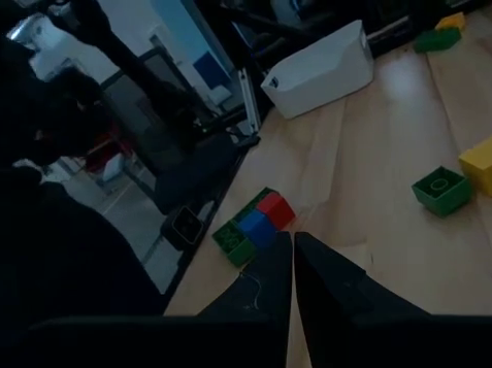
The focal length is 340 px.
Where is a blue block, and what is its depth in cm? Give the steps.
Location: (255, 226)
Endpoints: (250, 238), (269, 221)
Size in pixels = √((269 - 250)² + (238 - 221)²) = 25 px
True size ≈ 2.9 cm
Distance = focal length × true size / size in pixels = 340 × 2.9 / 25 = 39.4 cm
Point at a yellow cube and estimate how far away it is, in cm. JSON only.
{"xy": [455, 21], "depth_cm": 53.1}
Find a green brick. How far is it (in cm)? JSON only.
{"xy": [436, 40], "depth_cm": 52.1}
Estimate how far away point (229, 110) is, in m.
0.856
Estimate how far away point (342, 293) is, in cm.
6.6
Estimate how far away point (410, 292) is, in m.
0.245
